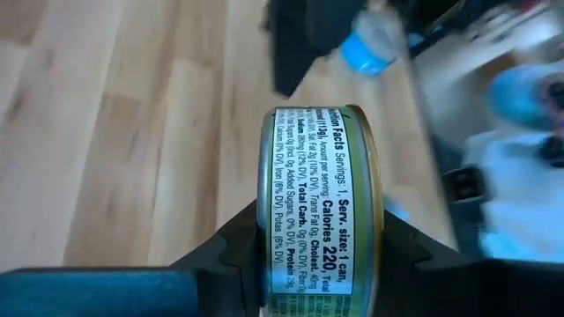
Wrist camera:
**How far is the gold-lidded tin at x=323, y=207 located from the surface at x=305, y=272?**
1.8 centimetres

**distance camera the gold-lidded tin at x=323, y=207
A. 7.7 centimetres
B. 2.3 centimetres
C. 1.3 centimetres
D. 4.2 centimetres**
A.

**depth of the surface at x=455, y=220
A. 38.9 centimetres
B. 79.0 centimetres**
A.

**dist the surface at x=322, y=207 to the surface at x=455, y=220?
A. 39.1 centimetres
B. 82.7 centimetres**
A.

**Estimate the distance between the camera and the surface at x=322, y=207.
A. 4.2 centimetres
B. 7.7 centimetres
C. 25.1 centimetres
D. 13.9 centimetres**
B.

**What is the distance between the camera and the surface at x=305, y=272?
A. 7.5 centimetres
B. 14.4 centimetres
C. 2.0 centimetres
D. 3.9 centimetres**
A.

